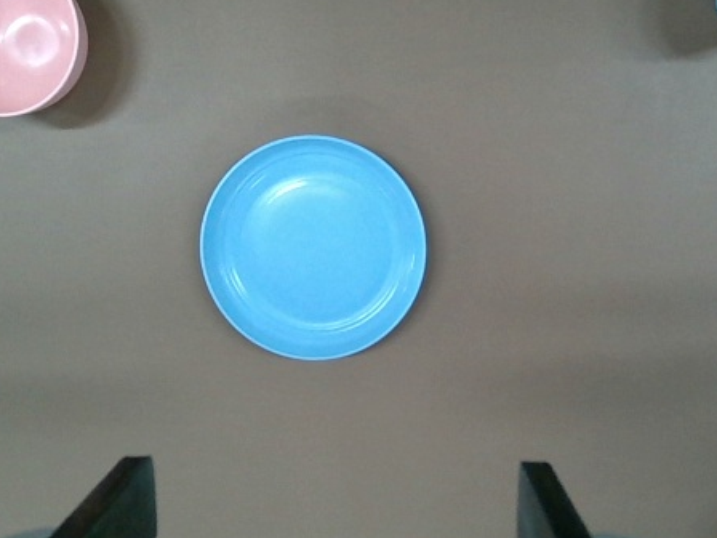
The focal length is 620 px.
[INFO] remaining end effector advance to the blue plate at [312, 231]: 40.1 cm.
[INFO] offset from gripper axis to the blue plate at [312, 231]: 4.9 cm left; 3.1 cm up.
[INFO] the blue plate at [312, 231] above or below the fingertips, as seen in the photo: Above.
